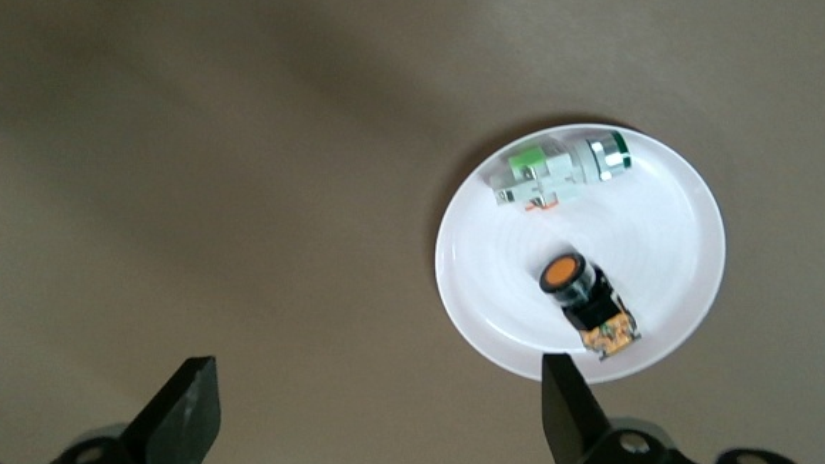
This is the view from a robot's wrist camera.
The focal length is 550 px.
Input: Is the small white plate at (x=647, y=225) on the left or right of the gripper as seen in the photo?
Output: right
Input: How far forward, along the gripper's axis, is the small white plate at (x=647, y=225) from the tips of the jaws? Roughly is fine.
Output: 0.20 m
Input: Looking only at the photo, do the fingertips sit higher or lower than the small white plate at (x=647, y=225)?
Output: lower
